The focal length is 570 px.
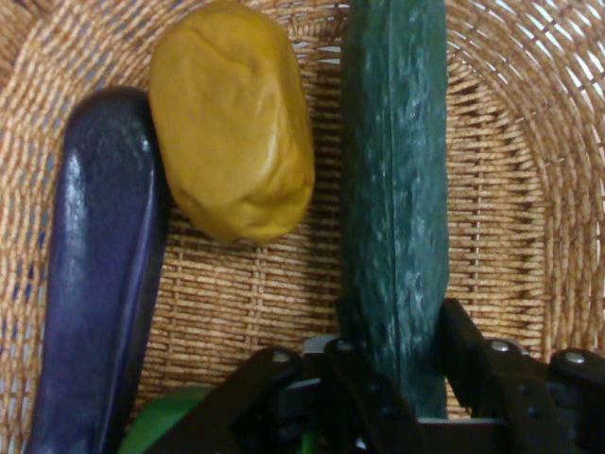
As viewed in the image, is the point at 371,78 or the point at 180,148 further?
the point at 180,148

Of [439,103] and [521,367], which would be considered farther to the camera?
[439,103]

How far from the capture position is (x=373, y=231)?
160mm

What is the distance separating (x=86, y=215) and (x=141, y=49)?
7.6 centimetres

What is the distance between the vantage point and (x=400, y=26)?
16.2 cm

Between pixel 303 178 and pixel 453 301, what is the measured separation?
6.7cm

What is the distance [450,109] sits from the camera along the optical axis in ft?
0.785

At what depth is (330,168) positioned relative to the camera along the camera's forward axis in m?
0.238

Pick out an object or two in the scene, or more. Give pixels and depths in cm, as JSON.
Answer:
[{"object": "wicker basket", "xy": [510, 190], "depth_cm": 23.3}, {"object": "cucumber", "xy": [394, 190], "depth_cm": 15.8}]

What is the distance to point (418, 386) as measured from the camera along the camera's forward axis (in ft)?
0.513

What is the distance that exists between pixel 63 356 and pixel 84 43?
4.62 inches

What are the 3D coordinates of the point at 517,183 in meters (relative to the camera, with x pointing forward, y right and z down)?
(0.233, 0.087, -0.017)

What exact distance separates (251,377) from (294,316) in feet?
0.352

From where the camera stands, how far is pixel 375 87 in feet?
0.533

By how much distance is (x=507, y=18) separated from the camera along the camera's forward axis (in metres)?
0.224

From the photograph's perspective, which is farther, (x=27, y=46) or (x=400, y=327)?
(x=27, y=46)

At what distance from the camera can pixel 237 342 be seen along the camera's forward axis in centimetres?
23.0

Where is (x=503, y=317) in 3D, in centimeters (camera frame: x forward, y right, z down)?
(22.6, 7.8, 3.6)
